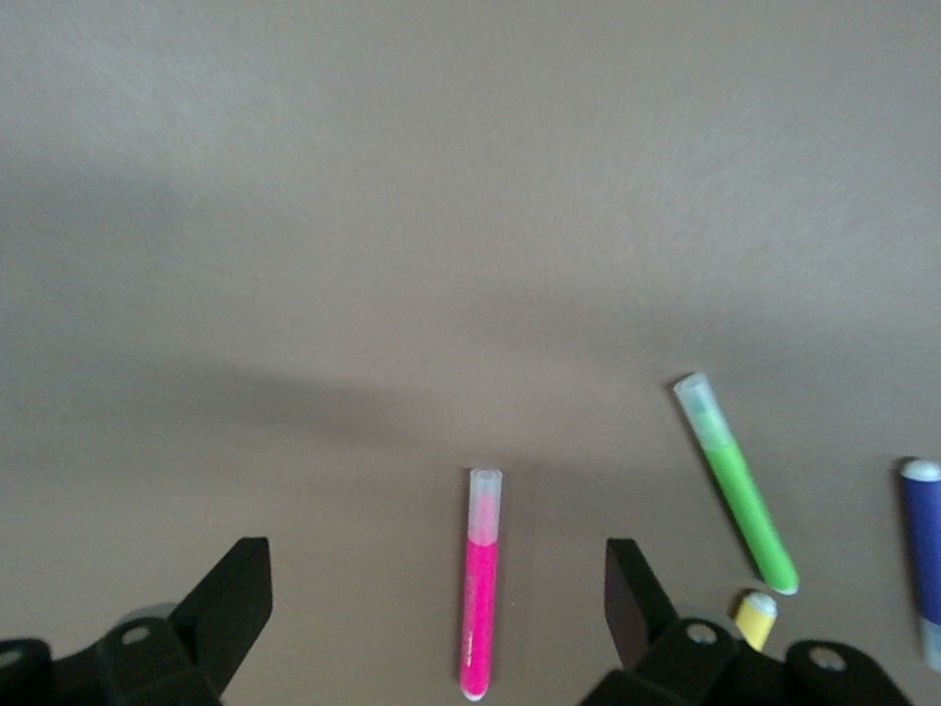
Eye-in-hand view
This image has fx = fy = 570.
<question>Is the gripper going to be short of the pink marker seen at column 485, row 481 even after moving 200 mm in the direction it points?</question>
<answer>No</answer>
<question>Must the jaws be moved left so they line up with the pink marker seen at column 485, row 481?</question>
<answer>No</answer>
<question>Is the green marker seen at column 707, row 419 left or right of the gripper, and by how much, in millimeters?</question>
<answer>122 mm right</answer>
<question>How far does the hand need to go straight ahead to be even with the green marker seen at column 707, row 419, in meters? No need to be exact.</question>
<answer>Around 0.11 m</answer>
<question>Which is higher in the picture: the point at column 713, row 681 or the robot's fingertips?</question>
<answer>The robot's fingertips</answer>
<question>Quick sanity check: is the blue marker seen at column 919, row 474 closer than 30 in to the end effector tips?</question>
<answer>Yes</answer>
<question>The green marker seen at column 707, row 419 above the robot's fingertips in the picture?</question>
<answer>Yes</answer>
